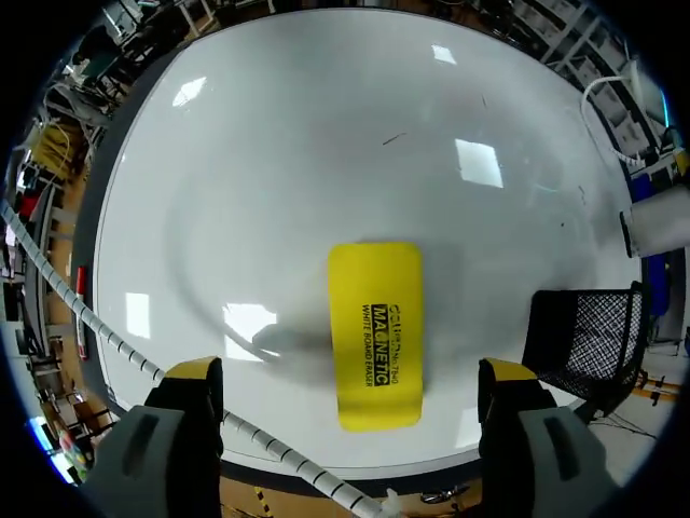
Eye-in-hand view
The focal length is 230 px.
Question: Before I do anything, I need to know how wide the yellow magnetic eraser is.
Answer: 4.7 centimetres.

